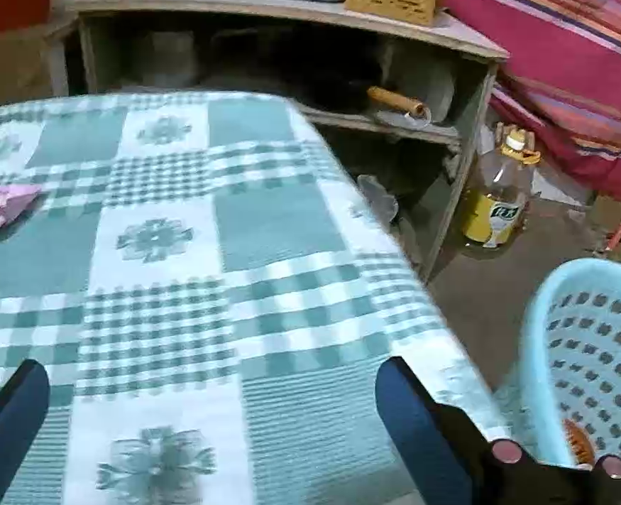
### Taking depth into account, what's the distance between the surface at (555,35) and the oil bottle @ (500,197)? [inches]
19.1 inches

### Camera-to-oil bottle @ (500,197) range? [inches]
41.3 inches

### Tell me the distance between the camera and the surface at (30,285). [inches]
8.6 inches

